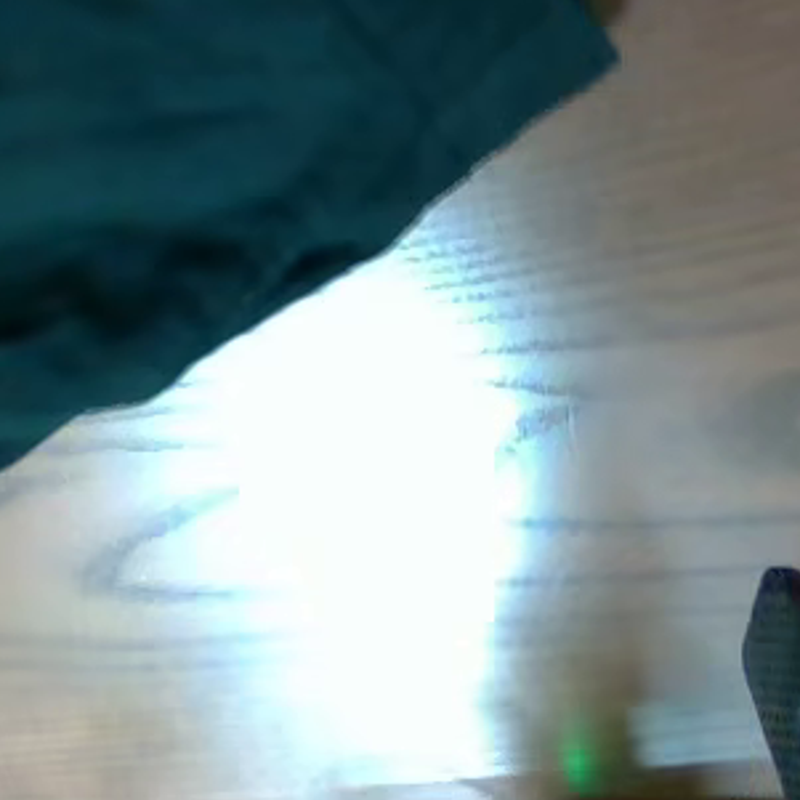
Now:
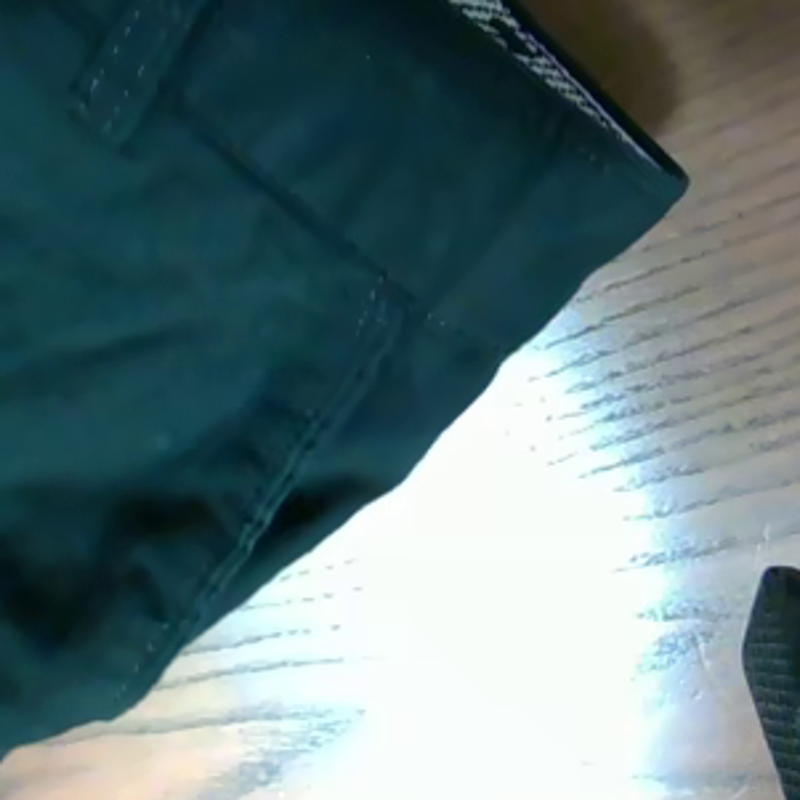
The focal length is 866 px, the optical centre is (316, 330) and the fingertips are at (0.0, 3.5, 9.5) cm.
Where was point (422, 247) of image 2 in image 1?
[440, 69]
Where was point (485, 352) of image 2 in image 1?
[464, 152]
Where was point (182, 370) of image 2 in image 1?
[247, 141]
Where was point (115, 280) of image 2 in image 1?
[216, 61]
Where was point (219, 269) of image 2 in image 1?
[292, 66]
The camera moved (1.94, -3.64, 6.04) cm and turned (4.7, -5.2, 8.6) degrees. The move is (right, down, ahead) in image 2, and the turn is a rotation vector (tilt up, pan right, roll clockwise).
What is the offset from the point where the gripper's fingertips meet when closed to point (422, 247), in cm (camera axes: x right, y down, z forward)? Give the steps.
Match in image 1: (440, 69)
Lens distortion: small
Without the rotation = (440, 69) rotated by (-4.7, 5.2, -8.6) degrees = (482, 120)
Disparity in y = 120 - 247 = -127 px
Pixels from centre = 120 - 330 = -210 px
Depth = (focal length × move down - pixels from centre × move ahead) / disparity = (866 × (-3.64) - (-210) × 6.04) / (-127) = (-3152.24 - (-1268.4)) / (-127) = -1883.84 / (-127) = 14.8 cm
Right of the camera = (x - centre x) × depth / focal length = (422 - 316) × 14.8 / 866 = 1.8 cm
Down from the camera = (y - centre y) × depth / focal length = (247 - 330) × 14.8 / 866 = -1.4 cm
Offset = (right, down, depth) - fingertips = (1.8, -1.4, 14.8) - (0.0, 3.5, 9.5) = (1.8, -4.9, 5.3) cm
Between the fingers? no
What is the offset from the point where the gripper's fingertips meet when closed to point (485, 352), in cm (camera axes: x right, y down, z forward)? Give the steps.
Match in image 1: (464, 152)
Lens distortion: small
Without the rotation = (464, 152) rotated by (-4.7, 5.2, -8.6) degrees = (520, 196)
Disparity in y = 196 - 352 = -156 px
Pixels from centre = 196 - 330 = -134 px
Depth = (focal length × move down - pixels from centre × move ahead) / disparity = (866 × (-3.64) - (-134) × 6.04) / (-156) = (-3152.24 - (-809.36)) / (-156) = -2342.88 / (-156) = 15.0 cm
Right of the camera = (x - centre x) × depth / focal length = (485 - 316) × 15.0 / 866 = 2.9 cm
Down from the camera = (y - centre y) × depth / focal length = (352 - 330) × 15.0 / 866 = 0.4 cm
Offset = (right, down, depth) - fingertips = (2.9, 0.4, 15.0) - (0.0, 3.5, 9.5) = (2.9, -3.1, 5.5) cm
Between the fingers? no
